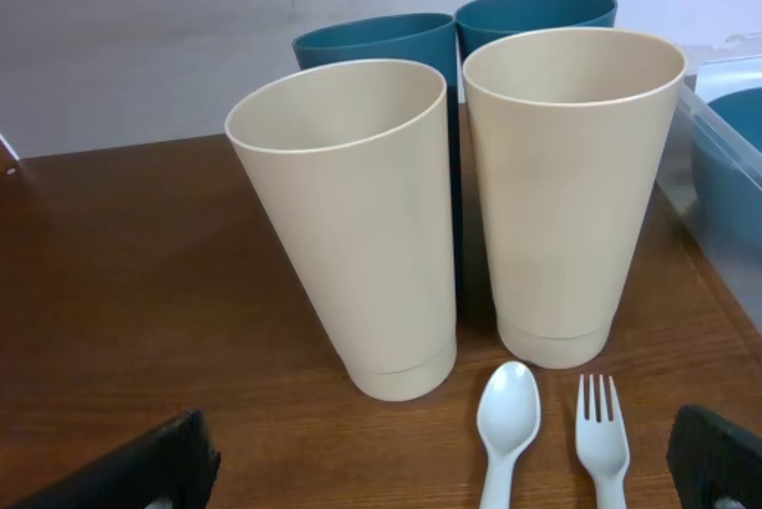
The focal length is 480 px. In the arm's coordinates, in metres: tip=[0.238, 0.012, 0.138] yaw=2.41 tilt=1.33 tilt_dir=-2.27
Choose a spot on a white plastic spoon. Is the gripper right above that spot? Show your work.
White plastic spoon: at (509, 409)
Where the gripper would land: below the picture
Gap right in the picture ~ 0.019 m
Gap up in the picture ~ 0.096 m
Picture right, in the arm's axes = (cos(yaw), sin(yaw)) = (cos(2.41), sin(2.41)) = (-0.744, 0.668)
Picture up, in the arm's axes = (-sin(yaw), cos(yaw)) = (-0.668, -0.744)
Move = gap right * picture right + gap up * picture up = 0.019 * (-0.744, 0.668) + 0.096 * (-0.668, -0.744) = (-0.078, -0.059) m
Goal = tip + move = (0.238, 0.012) + (-0.078, -0.059) = (0.160, -0.047) m
Length of the move = sqrt((-0.078)**2 + (-0.059)**2) = 0.098 m
Lined up (within 0.02 m)? 0.098 >= 0.02, so no
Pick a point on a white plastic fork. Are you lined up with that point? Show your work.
White plastic fork: at (600, 427)
Where the gripper would land: below the picture
Gap right in the picture ~ 0.065 m
Gap up in the picture ~ 0.085 m
Picture right, in the arm's axes = (cos(yaw), sin(yaw)) = (cos(2.41), sin(2.41)) = (-0.744, 0.668)
Picture up, in the arm's axes = (-sin(yaw), cos(yaw)) = (-0.668, -0.744)
Move = gap right * picture right + gap up * picture up = 0.065 * (-0.744, 0.668) + 0.085 * (-0.668, -0.744) = (-0.105, -0.020) m
Goal = tip + move = (0.238, 0.012) + (-0.105, -0.020) = (0.133, -0.008) m
Length of the move = sqrt((-0.105)**2 + (-0.020)**2) = 0.107 m
Lined up (within 0.02 m)? 0.107 >= 0.02, so no
